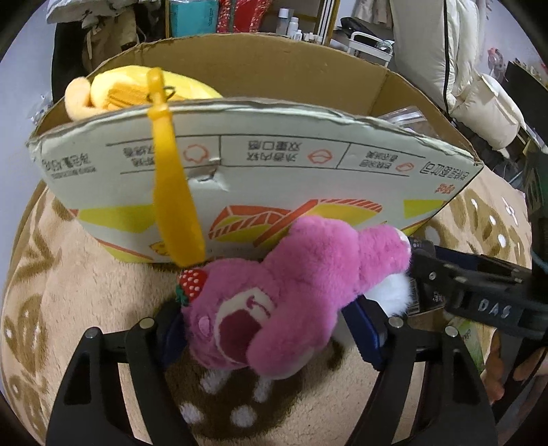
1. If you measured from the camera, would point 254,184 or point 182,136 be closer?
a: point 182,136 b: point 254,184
a
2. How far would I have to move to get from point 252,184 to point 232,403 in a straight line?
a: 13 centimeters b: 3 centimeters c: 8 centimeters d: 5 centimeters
a
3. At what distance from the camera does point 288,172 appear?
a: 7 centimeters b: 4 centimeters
a
